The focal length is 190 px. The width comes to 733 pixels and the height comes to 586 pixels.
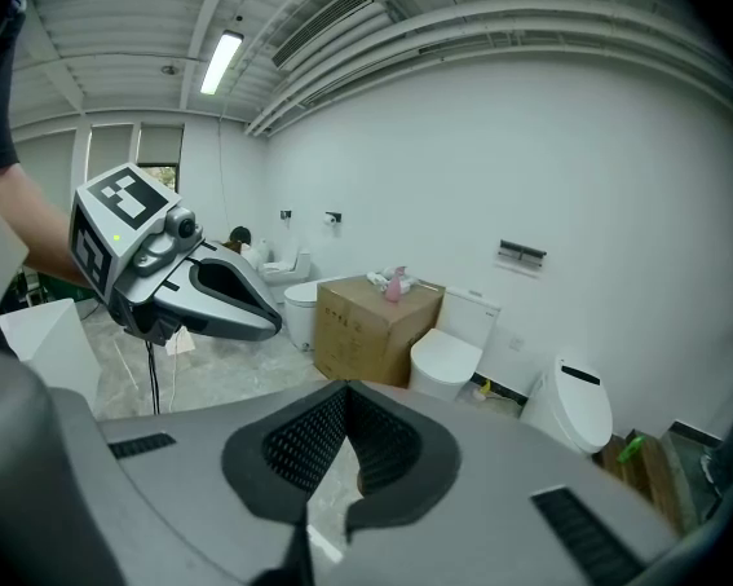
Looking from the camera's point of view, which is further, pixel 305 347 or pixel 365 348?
pixel 305 347

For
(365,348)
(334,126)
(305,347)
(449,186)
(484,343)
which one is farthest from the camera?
(334,126)

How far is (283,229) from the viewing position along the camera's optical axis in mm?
2971

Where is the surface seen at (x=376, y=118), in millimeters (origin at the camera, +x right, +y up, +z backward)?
(132, 1716, -1542)

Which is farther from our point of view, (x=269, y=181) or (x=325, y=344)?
(x=269, y=181)

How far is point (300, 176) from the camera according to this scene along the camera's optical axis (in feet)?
8.036

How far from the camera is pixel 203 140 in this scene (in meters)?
2.116

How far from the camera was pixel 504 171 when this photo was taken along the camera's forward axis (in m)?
1.062

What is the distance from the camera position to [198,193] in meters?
2.411

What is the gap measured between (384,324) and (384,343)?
0.323ft

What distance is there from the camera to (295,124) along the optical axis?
2.322m

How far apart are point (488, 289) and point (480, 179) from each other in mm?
791

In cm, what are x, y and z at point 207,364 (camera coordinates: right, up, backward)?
(-120.1, -55.6, -118.1)

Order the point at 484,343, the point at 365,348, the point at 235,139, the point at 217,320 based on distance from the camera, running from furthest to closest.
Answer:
1. the point at 235,139
2. the point at 484,343
3. the point at 365,348
4. the point at 217,320

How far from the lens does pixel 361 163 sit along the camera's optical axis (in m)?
1.780

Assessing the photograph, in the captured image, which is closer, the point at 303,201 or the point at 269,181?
the point at 303,201

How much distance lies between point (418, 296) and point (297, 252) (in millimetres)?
1596

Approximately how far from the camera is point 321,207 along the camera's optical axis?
228.7 centimetres

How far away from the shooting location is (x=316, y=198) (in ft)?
7.599

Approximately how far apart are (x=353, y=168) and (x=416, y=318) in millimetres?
1693

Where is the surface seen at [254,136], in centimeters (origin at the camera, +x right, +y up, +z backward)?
(-204.6, 292.3, -269.4)

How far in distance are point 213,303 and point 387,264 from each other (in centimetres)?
177.8

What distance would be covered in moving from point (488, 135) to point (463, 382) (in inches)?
63.74
